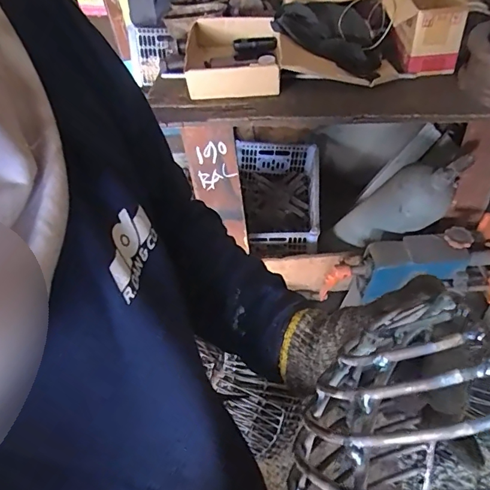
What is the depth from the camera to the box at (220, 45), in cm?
110.2
